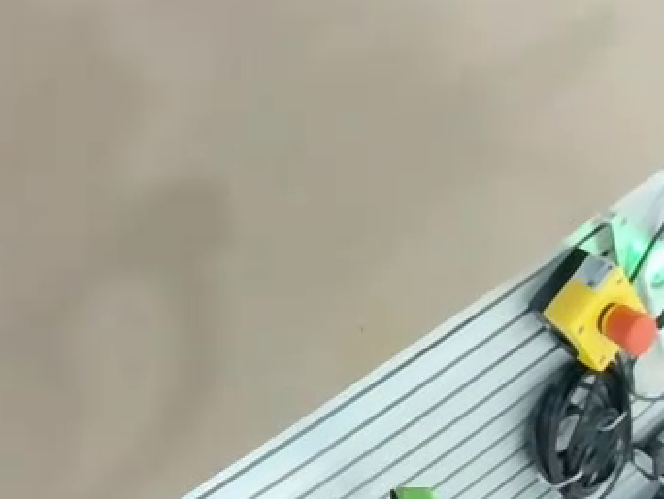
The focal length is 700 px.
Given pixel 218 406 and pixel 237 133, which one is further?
pixel 218 406

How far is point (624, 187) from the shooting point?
1.443 feet

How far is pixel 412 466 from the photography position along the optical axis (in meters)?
0.623

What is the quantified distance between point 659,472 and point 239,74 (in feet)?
2.428

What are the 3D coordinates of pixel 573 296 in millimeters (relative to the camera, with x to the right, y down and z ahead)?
(213, 36, 595)

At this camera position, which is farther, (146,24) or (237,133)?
(237,133)

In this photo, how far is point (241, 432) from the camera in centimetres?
35.9

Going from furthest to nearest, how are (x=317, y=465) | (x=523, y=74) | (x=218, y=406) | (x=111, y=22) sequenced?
(x=317, y=465) > (x=523, y=74) > (x=218, y=406) > (x=111, y=22)

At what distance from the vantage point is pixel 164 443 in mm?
340

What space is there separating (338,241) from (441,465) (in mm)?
368

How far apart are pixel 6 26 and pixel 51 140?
0.052 m

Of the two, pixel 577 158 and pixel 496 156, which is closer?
pixel 496 156

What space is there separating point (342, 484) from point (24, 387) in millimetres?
363

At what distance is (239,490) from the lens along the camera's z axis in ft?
1.788

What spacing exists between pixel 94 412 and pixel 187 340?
57 millimetres

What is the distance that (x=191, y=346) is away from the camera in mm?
331

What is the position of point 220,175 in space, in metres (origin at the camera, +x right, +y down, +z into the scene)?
(-0.049, -0.034, 0.313)

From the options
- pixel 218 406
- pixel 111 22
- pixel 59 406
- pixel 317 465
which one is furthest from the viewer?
pixel 317 465

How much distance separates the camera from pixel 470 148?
37.2 centimetres

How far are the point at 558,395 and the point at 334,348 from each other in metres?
0.379

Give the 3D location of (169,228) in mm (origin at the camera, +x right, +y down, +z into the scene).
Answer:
(-72, -10, 309)

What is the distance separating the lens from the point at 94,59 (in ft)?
0.890

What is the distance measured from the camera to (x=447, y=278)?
1.285 ft
